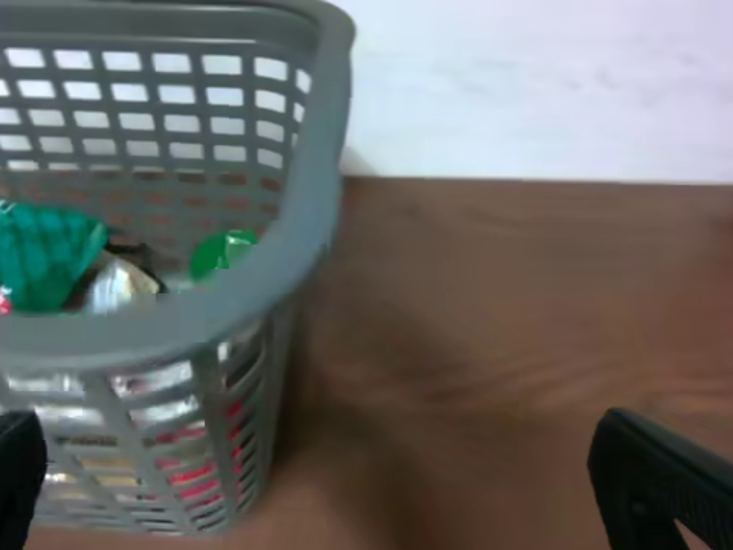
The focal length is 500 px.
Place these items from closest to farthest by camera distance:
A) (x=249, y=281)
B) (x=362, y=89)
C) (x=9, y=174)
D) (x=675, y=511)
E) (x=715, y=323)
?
(x=675, y=511) < (x=249, y=281) < (x=9, y=174) < (x=715, y=323) < (x=362, y=89)

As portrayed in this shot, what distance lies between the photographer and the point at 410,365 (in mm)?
454

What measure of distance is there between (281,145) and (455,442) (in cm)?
27.0

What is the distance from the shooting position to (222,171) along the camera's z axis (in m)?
0.400

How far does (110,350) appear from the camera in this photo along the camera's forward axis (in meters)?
0.109

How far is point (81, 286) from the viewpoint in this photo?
388mm

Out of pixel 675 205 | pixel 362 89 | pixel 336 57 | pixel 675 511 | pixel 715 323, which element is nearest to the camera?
pixel 675 511

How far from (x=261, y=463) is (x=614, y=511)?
232 mm

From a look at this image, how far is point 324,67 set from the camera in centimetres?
24.3

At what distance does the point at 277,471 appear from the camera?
37.2cm

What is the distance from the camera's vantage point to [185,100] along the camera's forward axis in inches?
13.94

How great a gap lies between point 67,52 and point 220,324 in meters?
0.324

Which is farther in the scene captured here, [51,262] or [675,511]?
[51,262]

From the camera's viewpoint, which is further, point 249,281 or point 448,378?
point 448,378

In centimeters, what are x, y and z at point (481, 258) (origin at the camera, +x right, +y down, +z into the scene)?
(12.7, -1.8, 56.6)

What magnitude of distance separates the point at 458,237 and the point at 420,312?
0.132 meters

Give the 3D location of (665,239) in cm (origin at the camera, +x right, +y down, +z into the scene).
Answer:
(35.1, -4.3, 61.5)

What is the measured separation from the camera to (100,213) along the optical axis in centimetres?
42.0

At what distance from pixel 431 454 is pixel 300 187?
29.5 cm

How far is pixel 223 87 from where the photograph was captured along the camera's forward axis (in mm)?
348

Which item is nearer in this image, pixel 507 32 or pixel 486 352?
pixel 486 352

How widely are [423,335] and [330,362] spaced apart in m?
0.095

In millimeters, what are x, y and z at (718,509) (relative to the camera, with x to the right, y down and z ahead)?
(47, 31, 70)
